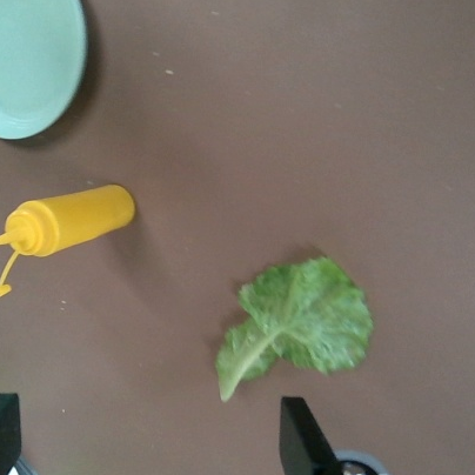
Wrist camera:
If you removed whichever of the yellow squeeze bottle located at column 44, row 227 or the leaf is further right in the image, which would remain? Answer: The yellow squeeze bottle
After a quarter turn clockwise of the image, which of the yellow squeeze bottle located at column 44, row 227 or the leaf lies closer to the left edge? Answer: The leaf
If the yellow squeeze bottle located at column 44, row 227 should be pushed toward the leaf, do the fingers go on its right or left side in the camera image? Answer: Left
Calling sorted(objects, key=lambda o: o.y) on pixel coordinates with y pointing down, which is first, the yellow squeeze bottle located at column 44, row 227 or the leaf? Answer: The yellow squeeze bottle
